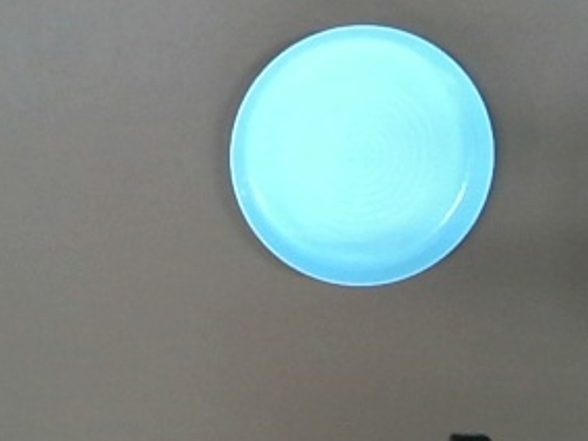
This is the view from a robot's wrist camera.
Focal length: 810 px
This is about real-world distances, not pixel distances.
How far is the point at column 450, row 226 away from the point at column 21, row 139? -> 322 millimetres
Locate a blue plate and estimate the distance from the camera (mm). -> column 363, row 156, 582 millimetres
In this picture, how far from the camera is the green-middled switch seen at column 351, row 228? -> can't see any green-middled switch
Now find how far the point at column 344, row 373 is from the point at column 328, row 319. -> 44 millimetres
